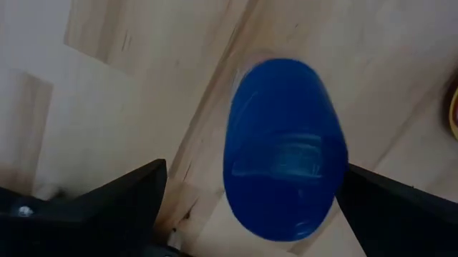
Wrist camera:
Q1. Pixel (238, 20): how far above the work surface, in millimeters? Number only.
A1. 0

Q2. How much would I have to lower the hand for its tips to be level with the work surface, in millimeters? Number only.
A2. 59

